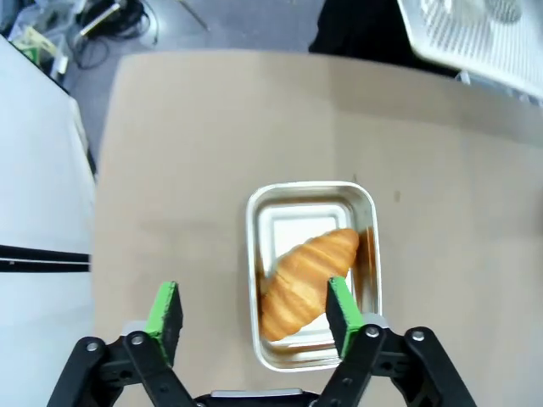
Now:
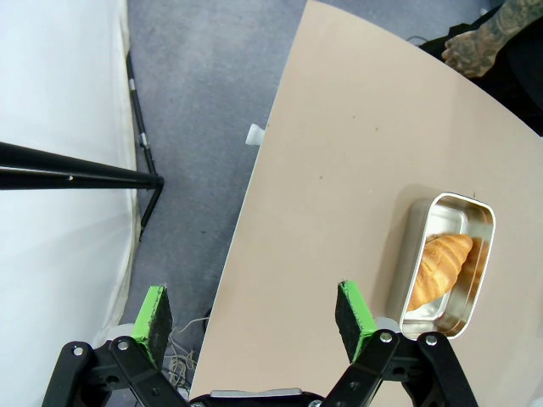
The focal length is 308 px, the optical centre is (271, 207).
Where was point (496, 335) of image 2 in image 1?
[472, 339]
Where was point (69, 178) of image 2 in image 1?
[11, 263]
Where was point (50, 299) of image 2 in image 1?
[40, 376]
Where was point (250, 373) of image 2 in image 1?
out of view
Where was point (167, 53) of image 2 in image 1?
hidden
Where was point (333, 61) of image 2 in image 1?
[148, 104]
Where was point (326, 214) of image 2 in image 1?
[164, 249]
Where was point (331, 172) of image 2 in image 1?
[159, 206]
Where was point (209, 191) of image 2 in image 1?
hidden
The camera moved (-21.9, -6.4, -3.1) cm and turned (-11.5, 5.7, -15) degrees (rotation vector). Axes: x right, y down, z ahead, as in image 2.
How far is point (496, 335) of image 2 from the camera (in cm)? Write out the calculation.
Match in image 1: (472, 339)
Lens distortion: too large to triangulate
Depth by eye: about 42.2 cm
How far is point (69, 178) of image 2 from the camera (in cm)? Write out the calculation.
Match in image 1: (11, 263)
Lens distortion: too large to triangulate
Depth by eye: about 41.0 cm
